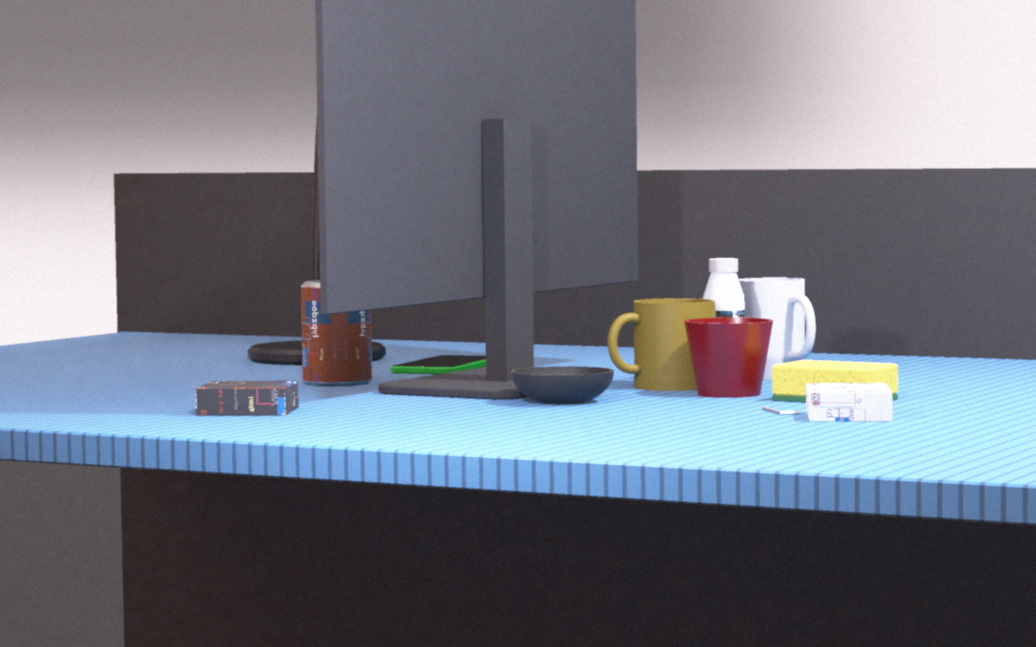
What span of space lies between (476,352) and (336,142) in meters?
0.770

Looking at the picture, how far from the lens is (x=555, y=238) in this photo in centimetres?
279.0

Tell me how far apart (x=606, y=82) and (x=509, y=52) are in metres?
0.208

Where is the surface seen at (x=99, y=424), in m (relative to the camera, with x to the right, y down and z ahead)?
(-0.386, 0.094, 2.382)

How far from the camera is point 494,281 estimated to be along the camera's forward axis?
2.659 metres

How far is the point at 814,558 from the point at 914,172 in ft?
1.577

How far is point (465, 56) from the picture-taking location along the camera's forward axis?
8.616ft

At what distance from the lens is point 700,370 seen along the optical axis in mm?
2574

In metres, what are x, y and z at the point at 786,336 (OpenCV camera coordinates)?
(0.286, 0.014, 2.754)

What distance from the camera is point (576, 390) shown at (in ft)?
8.188

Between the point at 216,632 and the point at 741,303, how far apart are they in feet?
3.791

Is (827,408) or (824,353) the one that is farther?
(824,353)

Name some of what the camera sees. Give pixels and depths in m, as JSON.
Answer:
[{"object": "bowl", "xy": [562, 383], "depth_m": 2.490}, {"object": "phone", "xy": [440, 365], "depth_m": 2.891}]

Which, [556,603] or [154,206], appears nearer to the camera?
[556,603]

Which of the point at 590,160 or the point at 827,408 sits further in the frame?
the point at 590,160

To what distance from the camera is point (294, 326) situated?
136.08 inches

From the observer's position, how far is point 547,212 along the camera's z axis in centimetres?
277.4

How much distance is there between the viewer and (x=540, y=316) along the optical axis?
327.3 cm
